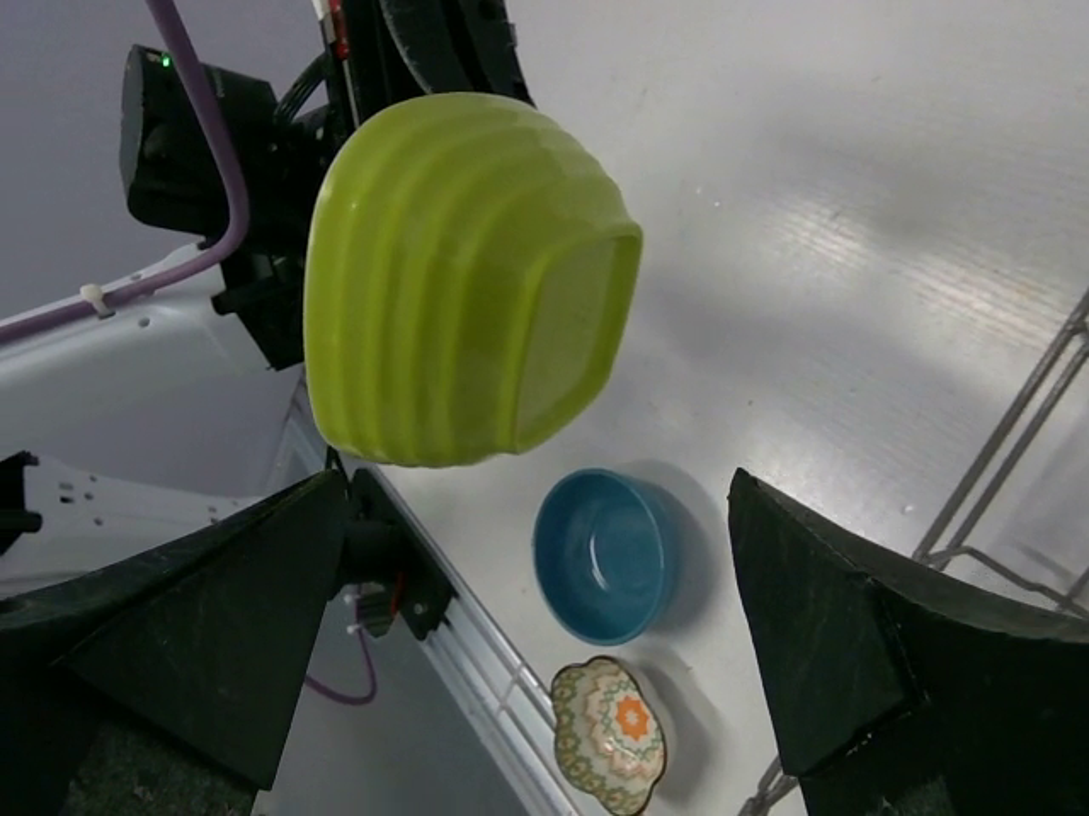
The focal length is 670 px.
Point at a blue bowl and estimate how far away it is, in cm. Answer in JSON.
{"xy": [603, 534], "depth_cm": 48.7}
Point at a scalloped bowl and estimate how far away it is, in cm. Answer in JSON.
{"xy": [610, 740], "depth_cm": 46.8}
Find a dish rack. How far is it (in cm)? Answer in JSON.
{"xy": [943, 544], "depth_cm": 33.8}
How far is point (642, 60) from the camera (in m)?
0.50
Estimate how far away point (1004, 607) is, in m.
0.08
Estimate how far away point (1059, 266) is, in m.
0.31
